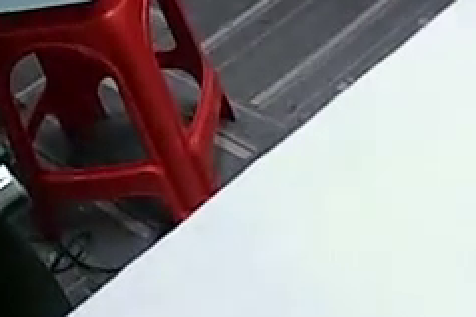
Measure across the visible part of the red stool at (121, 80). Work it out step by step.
True span ≈ 27.8 cm
Edge pixels: (6, 129), (199, 49)
Span in pixels = √((199 - 6)² + (129 - 49)²) = 209 px
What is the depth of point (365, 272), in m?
0.384
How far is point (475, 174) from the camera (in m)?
0.405
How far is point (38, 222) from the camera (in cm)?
124.4
